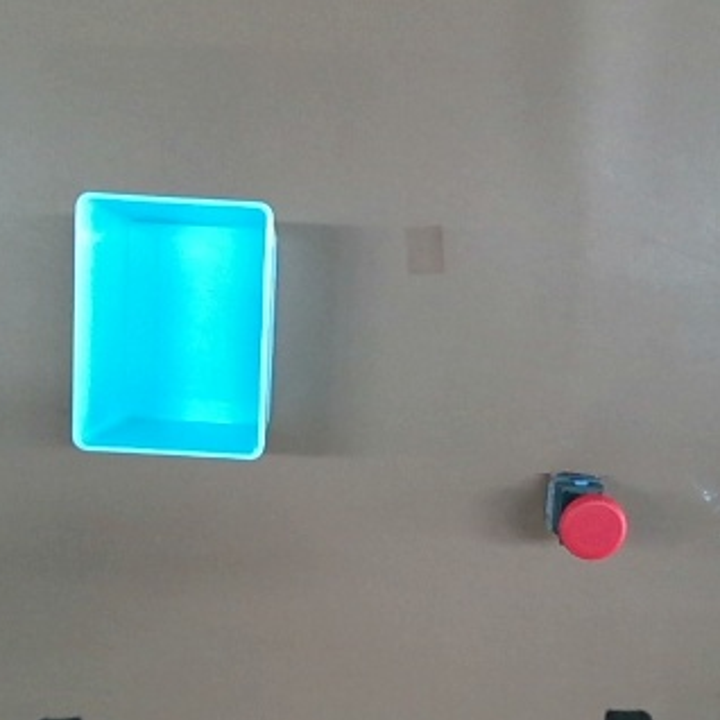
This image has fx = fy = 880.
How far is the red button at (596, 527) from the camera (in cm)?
50.5
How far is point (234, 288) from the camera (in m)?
0.556
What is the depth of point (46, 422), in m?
0.565
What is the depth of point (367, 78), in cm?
54.2
